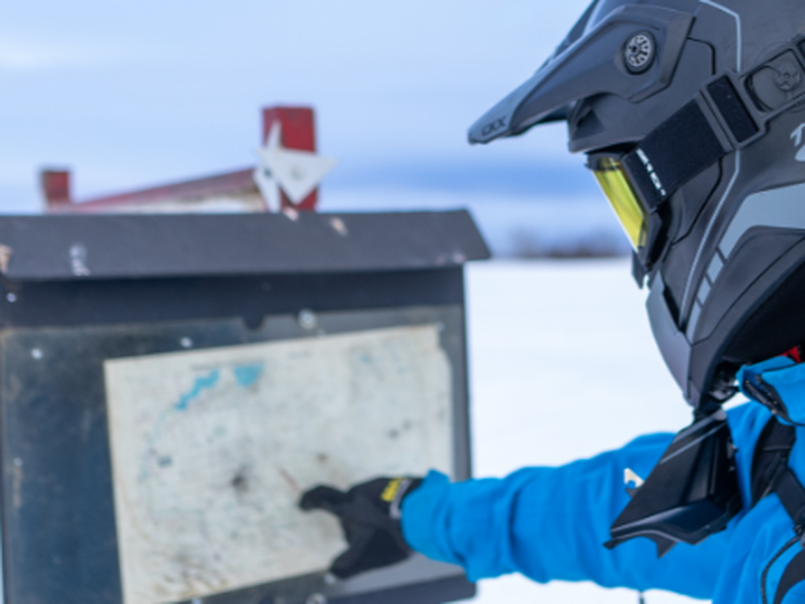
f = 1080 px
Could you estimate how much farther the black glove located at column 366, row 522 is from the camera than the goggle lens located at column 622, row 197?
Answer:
Roughly 26 centimetres
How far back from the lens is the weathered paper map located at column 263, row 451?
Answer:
Roughly 137 centimetres
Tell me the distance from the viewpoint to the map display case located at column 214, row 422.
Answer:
Roughly 134 centimetres
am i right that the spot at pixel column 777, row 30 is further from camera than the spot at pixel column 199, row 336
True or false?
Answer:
False
